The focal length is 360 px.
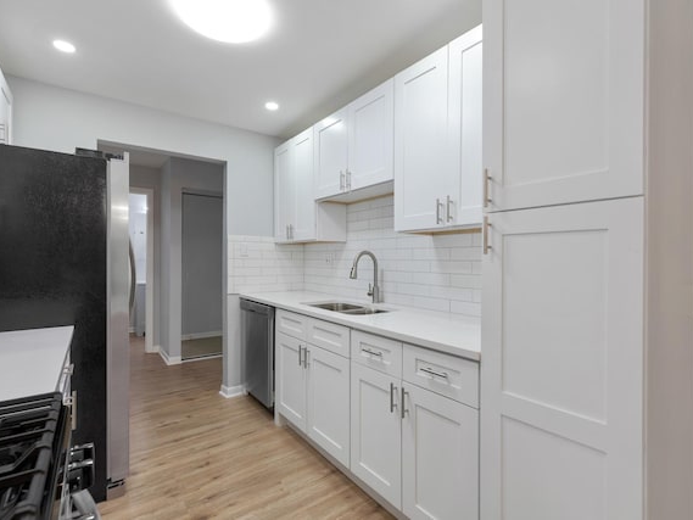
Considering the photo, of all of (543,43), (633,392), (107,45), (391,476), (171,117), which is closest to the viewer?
(633,392)

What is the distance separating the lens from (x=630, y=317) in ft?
2.91

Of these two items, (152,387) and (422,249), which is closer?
(422,249)

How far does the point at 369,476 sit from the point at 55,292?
179 centimetres

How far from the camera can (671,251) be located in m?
0.94

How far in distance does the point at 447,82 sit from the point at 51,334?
2190 mm

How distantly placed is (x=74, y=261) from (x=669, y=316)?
2384mm

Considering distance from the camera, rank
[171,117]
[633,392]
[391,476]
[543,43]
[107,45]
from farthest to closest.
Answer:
[171,117] → [107,45] → [391,476] → [543,43] → [633,392]

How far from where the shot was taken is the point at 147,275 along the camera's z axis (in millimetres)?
4972

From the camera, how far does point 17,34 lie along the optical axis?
209cm

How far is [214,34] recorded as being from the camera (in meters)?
2.04

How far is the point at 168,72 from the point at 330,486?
2.81m

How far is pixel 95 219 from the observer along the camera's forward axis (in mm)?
1892

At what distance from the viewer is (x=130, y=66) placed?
2.42m

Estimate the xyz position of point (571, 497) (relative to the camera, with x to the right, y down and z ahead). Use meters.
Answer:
(0.64, 0.68, 1.01)

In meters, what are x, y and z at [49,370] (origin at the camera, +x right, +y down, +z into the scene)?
(-0.91, 0.34, 1.12)

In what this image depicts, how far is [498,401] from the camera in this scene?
119cm

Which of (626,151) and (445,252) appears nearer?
(626,151)

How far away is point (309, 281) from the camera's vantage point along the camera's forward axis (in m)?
3.62

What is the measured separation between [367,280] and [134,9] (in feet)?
7.07

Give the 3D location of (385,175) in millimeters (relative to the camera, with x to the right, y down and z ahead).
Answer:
(242, -517, 2201)

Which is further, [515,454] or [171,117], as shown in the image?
[171,117]

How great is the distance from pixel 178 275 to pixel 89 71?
2.59 meters
